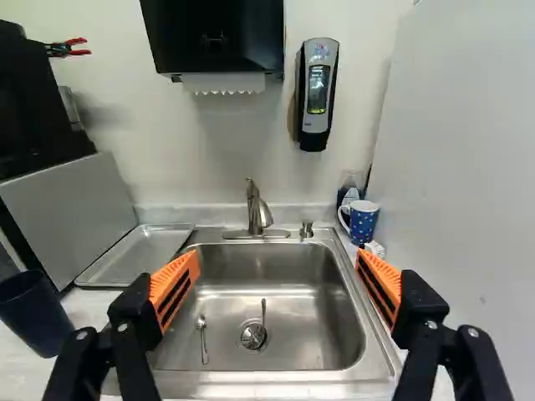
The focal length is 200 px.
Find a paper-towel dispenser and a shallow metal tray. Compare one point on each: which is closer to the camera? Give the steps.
Paper-towel dispenser: at (196, 35), depth: about 41.7 cm
Shallow metal tray: at (149, 246), depth: about 71.2 cm
Comparison: 41.7 < 71.2
Answer: paper-towel dispenser
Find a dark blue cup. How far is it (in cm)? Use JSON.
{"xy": [48, 330], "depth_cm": 36.6}
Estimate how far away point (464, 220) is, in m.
0.350
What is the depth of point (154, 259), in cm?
65.3
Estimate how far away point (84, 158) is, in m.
0.570
